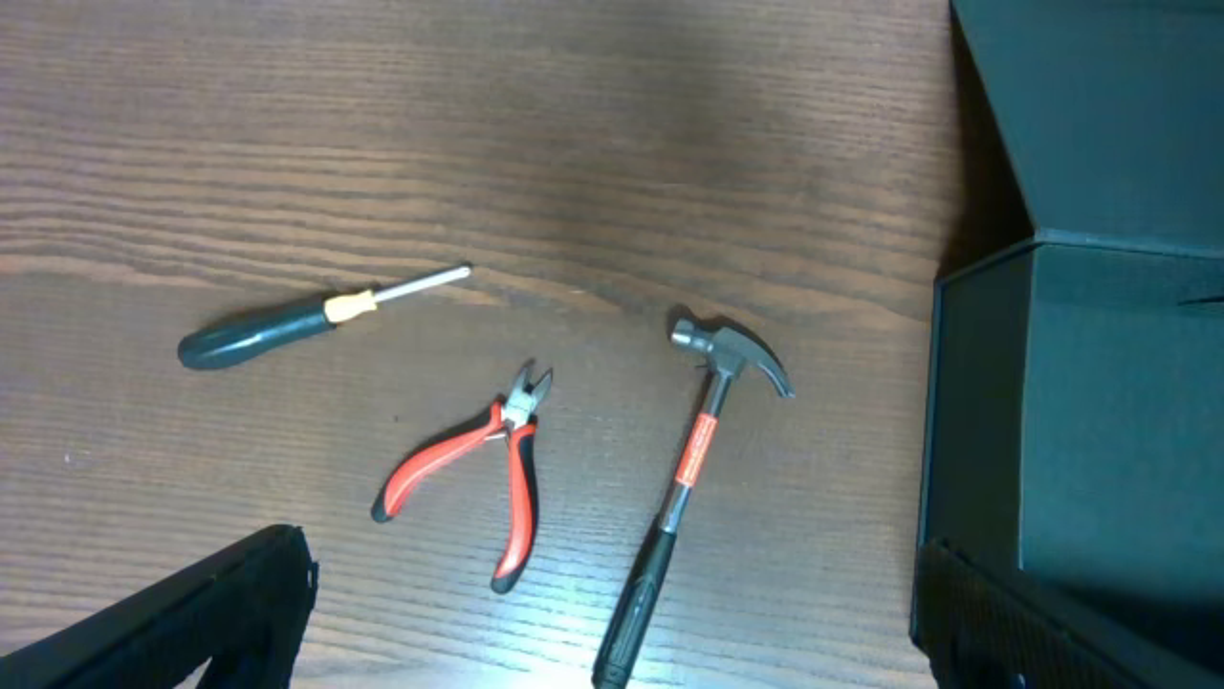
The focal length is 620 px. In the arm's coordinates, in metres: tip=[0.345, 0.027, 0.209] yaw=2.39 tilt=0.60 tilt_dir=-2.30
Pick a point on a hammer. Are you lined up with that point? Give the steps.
Hammer: at (729, 347)
Spot straight below the gripper: (620, 474)
Error right in the picture ≈ 0.053 m
Error up in the picture ≈ 0.063 m
Picture right, in the arm's axes = (cos(yaw), sin(yaw)) = (cos(2.39), sin(2.39)) = (-0.731, 0.683)
Picture up, in the arm's axes = (-sin(yaw), cos(yaw)) = (-0.683, -0.731)
Move = error right × picture right + error up × picture up = 0.053 × (-0.731, 0.683) + 0.063 × (-0.683, -0.731) = (-0.082, -0.010) m
Goal = tip + move = (0.345, 0.027) + (-0.082, -0.010) = (0.263, 0.017) m
Distance to move = √((-0.082)² + (-0.010)²) = 0.083 m
Lined up (within 0.02 m)? 0.083 ≥ 0.02, so no
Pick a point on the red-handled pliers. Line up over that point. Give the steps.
Red-handled pliers: at (507, 418)
Spot straight below the gripper: (620, 474)
Error right in the picture ≈ -0.056 m
Error up in the picture ≈ 0.027 m
Picture right, in the arm's axes = (cos(yaw), sin(yaw)) = (cos(2.39), sin(2.39)) = (-0.731, 0.683)
Picture up, in the arm's axes = (-sin(yaw), cos(yaw)) = (-0.683, -0.731)
Move = error right × picture right + error up × picture up = -0.056 × (-0.731, 0.683) + 0.027 × (-0.683, -0.731) = (0.022, -0.058) m
Goal = tip + move = (0.345, 0.027) + (0.022, -0.058) = (0.367, -0.031) m
Distance to move = √(0.022² + (-0.058)²) = 0.062 m
Lined up already (within 0.02 m)? 0.062 ≥ 0.02, so no
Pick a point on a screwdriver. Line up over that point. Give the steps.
Screwdriver: at (243, 335)
Spot straight below the gripper: (620, 474)
Error right in the picture ≈ -0.187 m
Error up in the picture ≈ 0.067 m
Picture right, in the arm's axes = (cos(yaw), sin(yaw)) = (cos(2.39), sin(2.39)) = (-0.731, 0.683)
Picture up, in the arm's axes = (-sin(yaw), cos(yaw)) = (-0.683, -0.731)
Move = error right × picture right + error up × picture up = -0.187 × (-0.731, 0.683) + 0.067 × (-0.683, -0.731) = (0.091, -0.177) m
Goal = tip + move = (0.345, 0.027) + (0.091, -0.177) = (0.436, -0.150) m
Distance to move = √(0.091² + (-0.177)²) = 0.199 m
Lined up already (within 0.02 m)? 0.199 ≥ 0.02, so no
